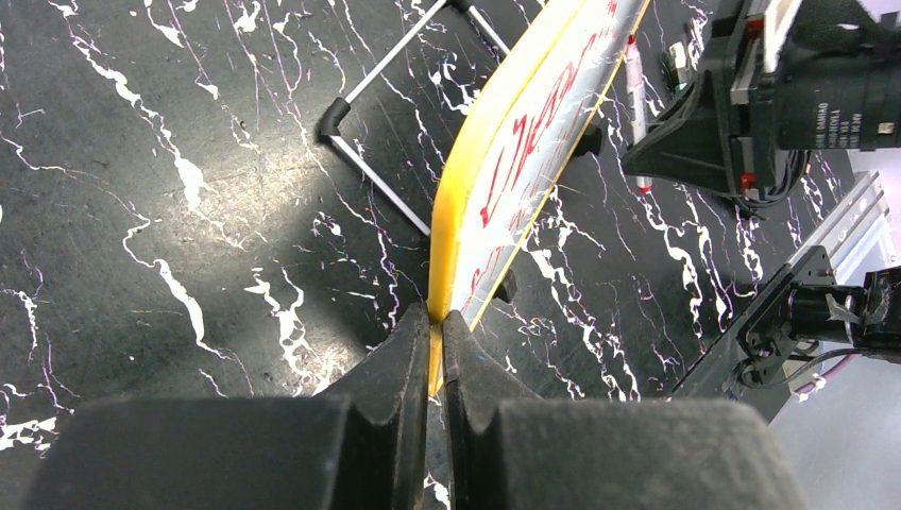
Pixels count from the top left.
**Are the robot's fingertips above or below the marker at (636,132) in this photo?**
Below

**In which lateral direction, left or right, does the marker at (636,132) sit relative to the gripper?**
Right

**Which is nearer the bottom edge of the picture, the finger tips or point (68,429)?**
Point (68,429)

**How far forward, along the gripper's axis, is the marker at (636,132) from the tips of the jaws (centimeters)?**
18.7 centimeters

